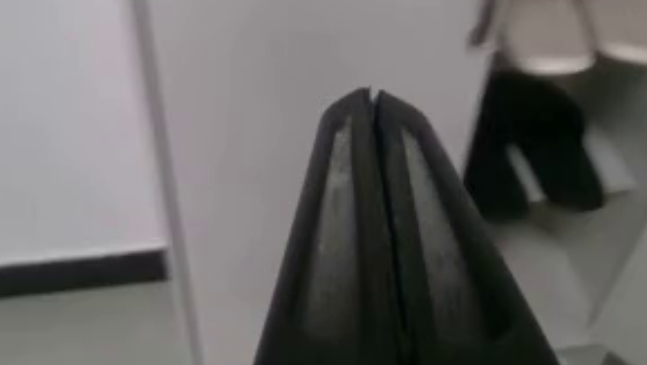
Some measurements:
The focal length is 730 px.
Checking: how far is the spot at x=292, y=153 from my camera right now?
Depth: 0.578 metres.
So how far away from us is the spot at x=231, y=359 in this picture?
It's about 0.794 metres away.
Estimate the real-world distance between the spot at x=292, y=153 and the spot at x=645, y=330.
My estimate is 0.528 metres.
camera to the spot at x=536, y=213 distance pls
Approximately 1.051 metres.
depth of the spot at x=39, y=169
It's about 0.934 metres away.
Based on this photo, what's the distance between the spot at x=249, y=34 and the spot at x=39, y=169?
It comes to 0.554 metres.
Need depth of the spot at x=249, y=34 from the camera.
It's 0.485 metres away.
